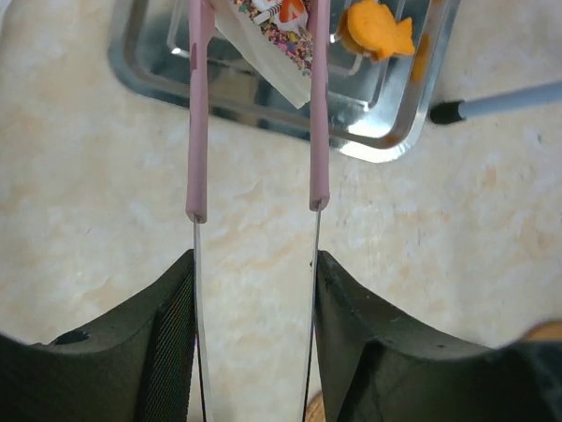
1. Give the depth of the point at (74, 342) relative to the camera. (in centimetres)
about 7 cm
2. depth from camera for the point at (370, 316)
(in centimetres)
about 9 cm
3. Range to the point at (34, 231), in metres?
about 0.32 m
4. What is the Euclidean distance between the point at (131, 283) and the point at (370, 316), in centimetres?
about 29 cm
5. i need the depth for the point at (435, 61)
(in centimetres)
about 34 cm
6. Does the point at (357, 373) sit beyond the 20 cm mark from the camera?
no
